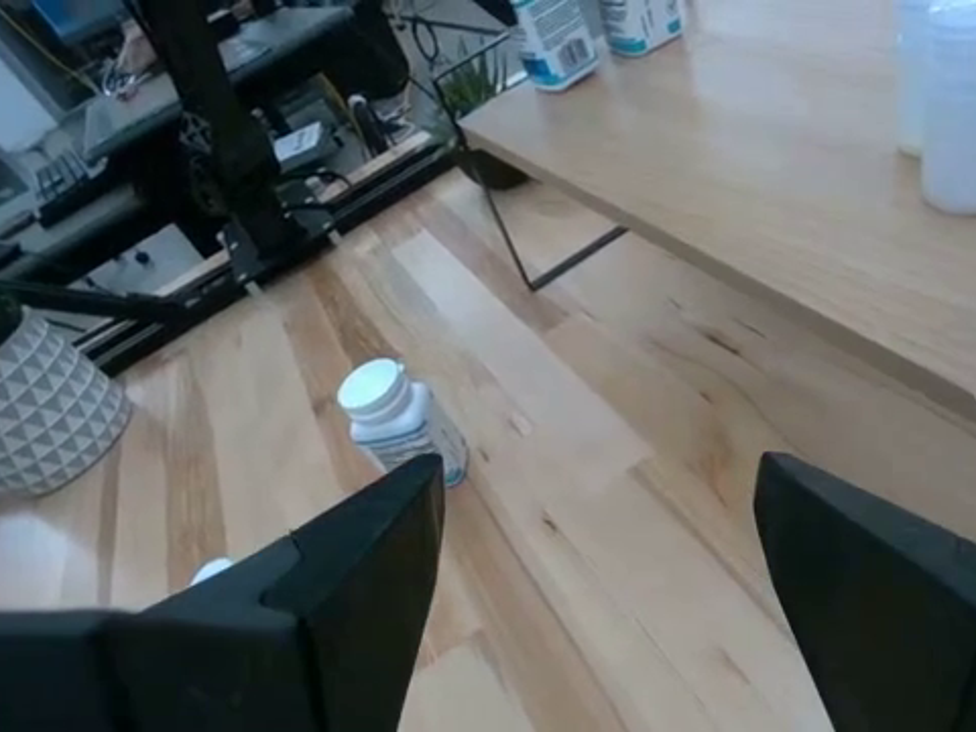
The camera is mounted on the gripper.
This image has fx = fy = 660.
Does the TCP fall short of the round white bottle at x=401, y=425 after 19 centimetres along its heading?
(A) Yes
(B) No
(A)

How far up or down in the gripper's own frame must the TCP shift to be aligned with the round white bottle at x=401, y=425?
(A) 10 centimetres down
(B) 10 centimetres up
(A)

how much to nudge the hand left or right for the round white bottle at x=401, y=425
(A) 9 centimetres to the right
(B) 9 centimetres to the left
(B)

